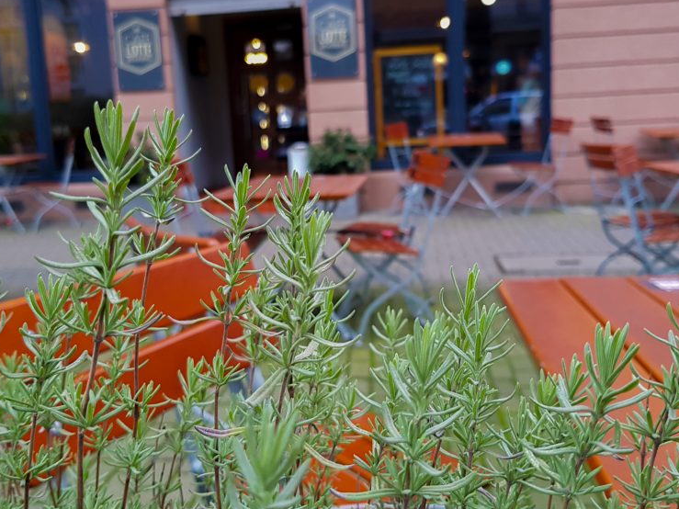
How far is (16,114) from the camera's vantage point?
1007cm

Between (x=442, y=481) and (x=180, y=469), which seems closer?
(x=442, y=481)

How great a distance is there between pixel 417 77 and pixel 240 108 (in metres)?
5.10

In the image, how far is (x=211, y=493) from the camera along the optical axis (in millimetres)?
837

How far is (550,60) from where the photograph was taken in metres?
9.39

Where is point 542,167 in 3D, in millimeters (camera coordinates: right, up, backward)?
(2570, 1104, -9119)

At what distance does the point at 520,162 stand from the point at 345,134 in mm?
2392

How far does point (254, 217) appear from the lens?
5.28 meters

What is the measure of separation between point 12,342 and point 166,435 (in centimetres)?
59

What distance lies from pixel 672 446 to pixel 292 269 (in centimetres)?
91

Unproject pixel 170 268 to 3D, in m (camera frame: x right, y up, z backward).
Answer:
(-0.44, -0.04, -1.85)

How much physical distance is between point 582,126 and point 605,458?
8.74 metres

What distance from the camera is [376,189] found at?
959 centimetres

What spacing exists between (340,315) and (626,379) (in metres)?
3.15

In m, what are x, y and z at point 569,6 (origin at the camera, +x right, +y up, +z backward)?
(2.91, 3.14, -9.06)

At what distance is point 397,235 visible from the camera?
4.85 metres

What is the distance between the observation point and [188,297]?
199 centimetres

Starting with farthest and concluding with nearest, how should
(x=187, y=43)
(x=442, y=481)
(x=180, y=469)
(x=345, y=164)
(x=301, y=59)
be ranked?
1. (x=301, y=59)
2. (x=187, y=43)
3. (x=345, y=164)
4. (x=180, y=469)
5. (x=442, y=481)

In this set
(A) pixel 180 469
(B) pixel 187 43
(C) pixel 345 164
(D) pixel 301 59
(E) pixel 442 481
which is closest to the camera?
(E) pixel 442 481

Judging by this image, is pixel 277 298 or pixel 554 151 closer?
pixel 277 298

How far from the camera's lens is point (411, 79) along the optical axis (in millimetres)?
9697

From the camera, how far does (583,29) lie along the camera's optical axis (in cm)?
911

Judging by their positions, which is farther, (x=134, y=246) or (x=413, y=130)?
(x=413, y=130)
